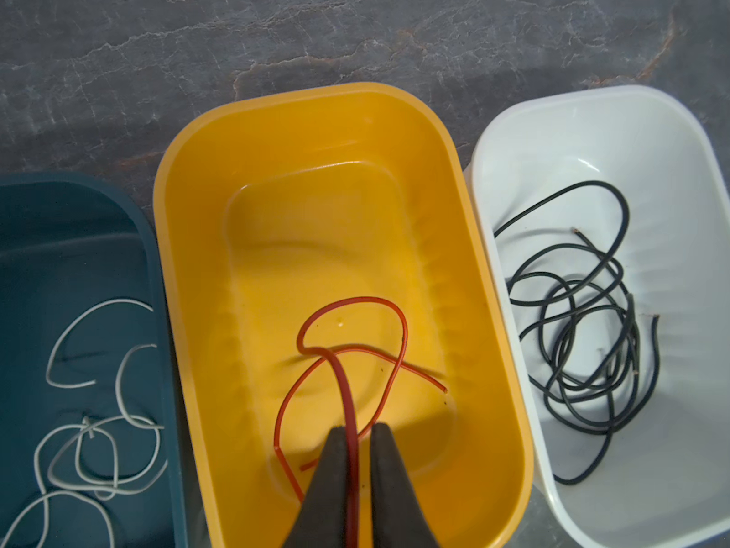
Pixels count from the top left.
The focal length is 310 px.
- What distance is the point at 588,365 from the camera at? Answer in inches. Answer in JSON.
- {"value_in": 9.6}
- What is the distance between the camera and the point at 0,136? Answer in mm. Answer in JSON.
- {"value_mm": 202}
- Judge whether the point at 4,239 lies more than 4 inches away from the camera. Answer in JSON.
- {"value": true}
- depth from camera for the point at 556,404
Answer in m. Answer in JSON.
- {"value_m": 0.237}
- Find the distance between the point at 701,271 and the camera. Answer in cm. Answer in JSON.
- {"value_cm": 21.6}
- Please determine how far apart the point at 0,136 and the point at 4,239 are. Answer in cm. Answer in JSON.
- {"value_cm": 7.9}
